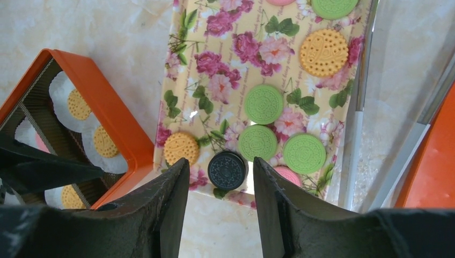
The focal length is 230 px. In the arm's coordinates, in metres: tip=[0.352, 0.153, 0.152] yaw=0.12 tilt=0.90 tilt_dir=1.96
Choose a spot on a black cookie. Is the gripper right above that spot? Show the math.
Black cookie: at (226, 170)
Going straight down, the gripper lands at: (256, 147)
Offset right in the image ≈ -0.036 m
Offset up in the image ≈ -0.028 m
Image right, in the arm's axes = (cos(yaw), sin(yaw)) = (cos(0.12), sin(0.12)) = (0.993, 0.120)
Image up, in the arm's axes = (-sin(yaw), cos(yaw)) = (-0.120, 0.993)
Move = offset right · image right + offset up · image up = -0.036 · (0.993, 0.120) + (-0.028) · (-0.120, 0.993) = (-0.032, -0.032) m
Target = tip + move = (0.352, 0.153) + (-0.032, -0.032) = (0.320, 0.121) m
Length of the move = √((-0.032)² + (-0.032)²) = 0.045 m
Lined up (within 0.02 m)? 0.045 ≥ 0.02, so no
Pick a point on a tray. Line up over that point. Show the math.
Tray: at (214, 80)
Going straight down, the gripper lands at: (256, 147)
Offset right in the image ≈ -0.053 m
Offset up in the image ≈ 0.080 m
Image right, in the arm's axes = (cos(yaw), sin(yaw)) = (cos(0.12), sin(0.12)) = (0.993, 0.120)
Image up, in the arm's axes = (-sin(yaw), cos(yaw)) = (-0.120, 0.993)
Move = offset right · image right + offset up · image up = -0.053 · (0.993, 0.120) + 0.080 · (-0.120, 0.993) = (-0.062, 0.073) m
Target = tip + move = (0.352, 0.153) + (-0.062, 0.073) = (0.290, 0.226) m
Length of the move = √((-0.062)² + 0.073²) = 0.096 m
Already lined up (within 0.02 m)? 0.096 ≥ 0.02, so no
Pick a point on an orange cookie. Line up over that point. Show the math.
Orange cookie: at (180, 148)
Going straight down, the gripper lands at: (256, 147)
Offset right in the image ≈ -0.096 m
Offset up in the image ≈ -0.005 m
Image right, in the arm's axes = (cos(yaw), sin(yaw)) = (cos(0.12), sin(0.12)) = (0.993, 0.120)
Image up, in the arm's axes = (-sin(yaw), cos(yaw)) = (-0.120, 0.993)
Move = offset right · image right + offset up · image up = -0.096 · (0.993, 0.120) + (-0.005) · (-0.120, 0.993) = (-0.095, -0.016) m
Target = tip + move = (0.352, 0.153) + (-0.095, -0.016) = (0.257, 0.137) m
Length of the move = √((-0.095)² + (-0.016)²) = 0.096 m
Already lined up (within 0.02 m)? 0.096 ≥ 0.02, so no
